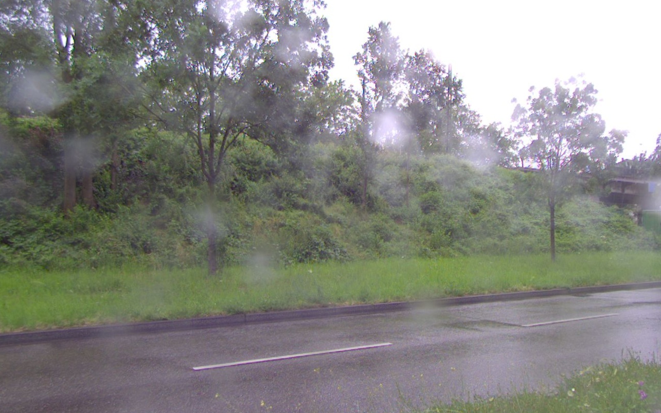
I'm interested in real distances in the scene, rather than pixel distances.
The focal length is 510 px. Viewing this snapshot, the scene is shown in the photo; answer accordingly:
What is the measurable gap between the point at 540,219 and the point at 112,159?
2349 cm

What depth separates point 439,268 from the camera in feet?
53.8

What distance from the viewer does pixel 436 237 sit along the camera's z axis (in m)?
22.2

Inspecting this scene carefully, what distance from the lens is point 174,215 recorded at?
18515mm

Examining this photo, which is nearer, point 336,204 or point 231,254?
point 231,254

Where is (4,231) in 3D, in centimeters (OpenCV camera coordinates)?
(-943, 70, 1447)

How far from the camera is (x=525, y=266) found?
18.5 m

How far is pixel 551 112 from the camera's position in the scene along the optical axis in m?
19.5

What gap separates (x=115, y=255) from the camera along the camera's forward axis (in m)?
14.9

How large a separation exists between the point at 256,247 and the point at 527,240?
45.5 ft

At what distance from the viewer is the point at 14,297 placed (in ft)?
30.5

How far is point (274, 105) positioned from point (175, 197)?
29.5ft

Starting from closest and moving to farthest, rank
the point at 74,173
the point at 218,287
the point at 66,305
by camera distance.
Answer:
the point at 66,305
the point at 218,287
the point at 74,173

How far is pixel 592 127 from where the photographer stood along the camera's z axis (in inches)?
818

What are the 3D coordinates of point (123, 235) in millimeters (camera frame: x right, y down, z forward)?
(-6545, 879, 15841)

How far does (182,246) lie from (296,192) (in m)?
7.42

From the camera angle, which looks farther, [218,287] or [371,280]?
[371,280]

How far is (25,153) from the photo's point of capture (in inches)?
728

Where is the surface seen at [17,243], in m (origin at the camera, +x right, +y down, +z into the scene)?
(-9.19, 1.04, 14.67)

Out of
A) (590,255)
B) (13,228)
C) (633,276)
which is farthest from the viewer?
(590,255)

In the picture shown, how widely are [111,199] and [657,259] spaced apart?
23060mm

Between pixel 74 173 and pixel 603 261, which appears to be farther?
pixel 603 261

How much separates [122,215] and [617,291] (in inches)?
659
